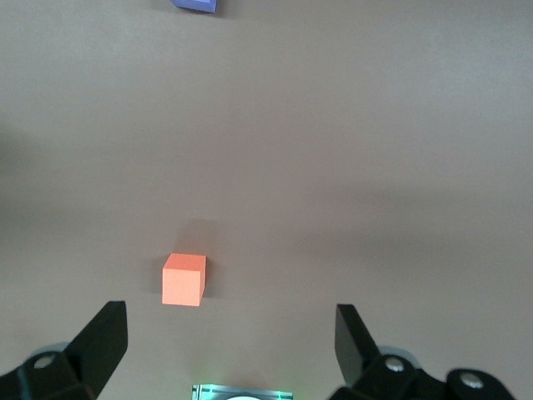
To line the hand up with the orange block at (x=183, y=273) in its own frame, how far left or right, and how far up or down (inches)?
4.1 left and 5.2 down

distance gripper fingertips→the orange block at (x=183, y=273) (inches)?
16.7

